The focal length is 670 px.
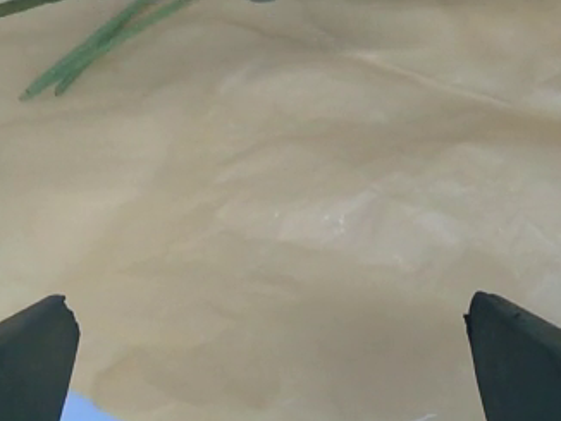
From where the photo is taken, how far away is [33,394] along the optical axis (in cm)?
12.2

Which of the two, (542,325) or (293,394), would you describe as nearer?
(542,325)

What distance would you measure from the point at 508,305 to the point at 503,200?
243 mm

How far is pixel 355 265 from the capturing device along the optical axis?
1.232 ft

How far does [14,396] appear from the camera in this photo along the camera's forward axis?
11.3 cm

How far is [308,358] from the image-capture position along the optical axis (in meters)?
0.37

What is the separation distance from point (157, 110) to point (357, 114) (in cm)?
12.5

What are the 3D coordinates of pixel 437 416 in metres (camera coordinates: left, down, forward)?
(-0.084, 0.110, 0.353)

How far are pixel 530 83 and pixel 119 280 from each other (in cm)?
26.5

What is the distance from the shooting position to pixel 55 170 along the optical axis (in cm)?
43.2

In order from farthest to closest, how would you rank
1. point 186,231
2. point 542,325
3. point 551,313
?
point 186,231, point 551,313, point 542,325

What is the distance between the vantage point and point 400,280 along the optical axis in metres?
0.37

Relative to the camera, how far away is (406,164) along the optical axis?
1.243ft

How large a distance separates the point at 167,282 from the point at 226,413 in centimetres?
8.4

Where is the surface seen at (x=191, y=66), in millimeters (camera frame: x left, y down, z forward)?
(55, -90, 421)

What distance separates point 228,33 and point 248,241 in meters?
0.13

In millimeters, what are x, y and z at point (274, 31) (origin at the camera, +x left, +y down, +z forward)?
(4, -109, 413)

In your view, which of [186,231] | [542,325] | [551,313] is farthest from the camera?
[186,231]

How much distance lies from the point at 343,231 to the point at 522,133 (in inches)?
4.39

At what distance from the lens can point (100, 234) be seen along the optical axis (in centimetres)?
41.7

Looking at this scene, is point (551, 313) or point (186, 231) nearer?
point (551, 313)

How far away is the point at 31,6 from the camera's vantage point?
45.6 cm
